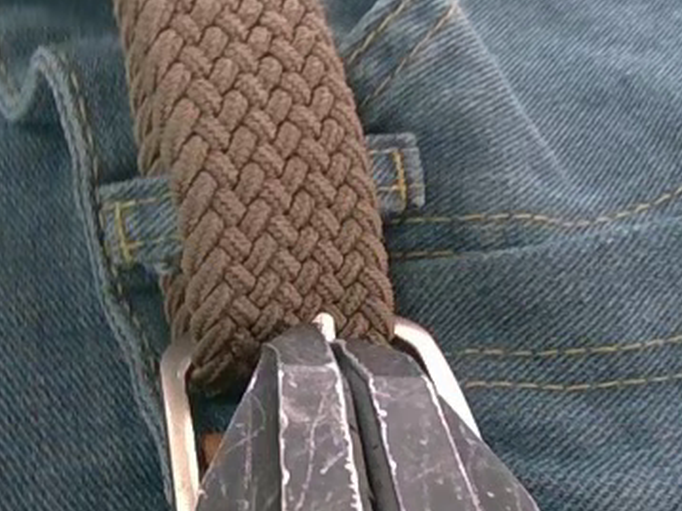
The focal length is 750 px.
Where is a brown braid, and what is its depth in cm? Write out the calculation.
Location: (237, 100)
Opposite edges: (132, 102), (338, 57)
Size in pixels = √((338 − 132)² + (102 − 57)²) = 211 px
Physical size ≈ 3.0 cm
Distance = focal length × physical size ÷ size in pixels = 750 × 3.0 ÷ 211 = 10.7 cm
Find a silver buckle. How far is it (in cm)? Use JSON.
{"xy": [174, 408], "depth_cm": 9.6}
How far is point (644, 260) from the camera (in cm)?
11.5
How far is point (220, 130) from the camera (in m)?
0.099
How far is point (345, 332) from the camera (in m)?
0.099
